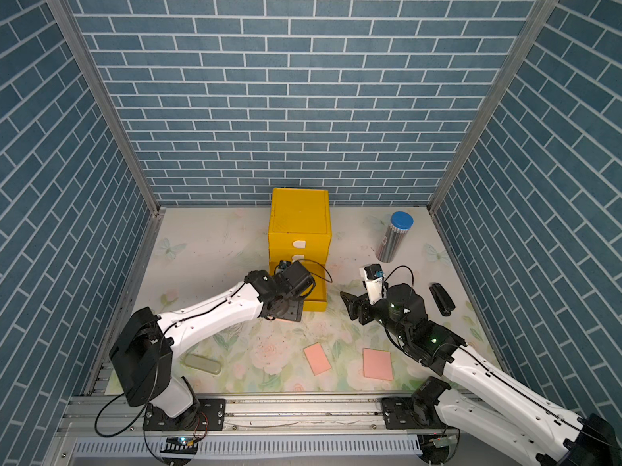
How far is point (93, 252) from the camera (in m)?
0.869
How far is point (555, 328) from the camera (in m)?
0.716
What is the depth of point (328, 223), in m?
0.889
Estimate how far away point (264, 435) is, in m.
0.733
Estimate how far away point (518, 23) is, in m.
0.767
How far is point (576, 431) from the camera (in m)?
0.422
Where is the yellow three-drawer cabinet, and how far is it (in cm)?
(299, 229), 87.1 cm
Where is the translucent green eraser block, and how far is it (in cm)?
(195, 362), 81.3 cm
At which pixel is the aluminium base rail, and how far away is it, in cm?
(79, 417), 75.8 cm
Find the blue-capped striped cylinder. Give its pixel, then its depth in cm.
(391, 242), 98.2 cm
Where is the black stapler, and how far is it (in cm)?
(445, 304), 92.5 cm
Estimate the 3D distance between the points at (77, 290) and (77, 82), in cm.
57.5
